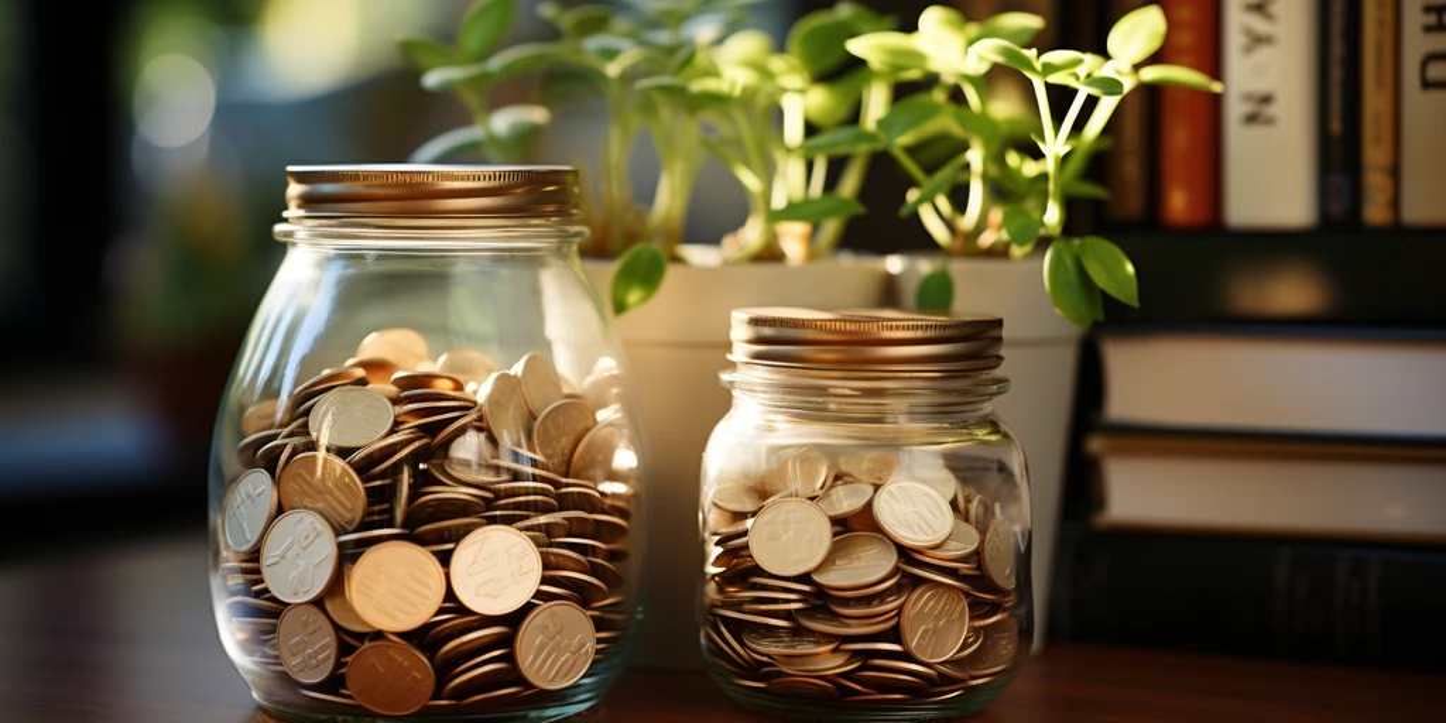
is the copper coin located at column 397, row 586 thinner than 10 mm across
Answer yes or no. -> No
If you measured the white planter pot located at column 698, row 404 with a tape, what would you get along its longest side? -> Around 110 mm
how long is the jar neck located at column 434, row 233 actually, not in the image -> Around 75 mm
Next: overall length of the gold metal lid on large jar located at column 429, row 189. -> Around 67 mm
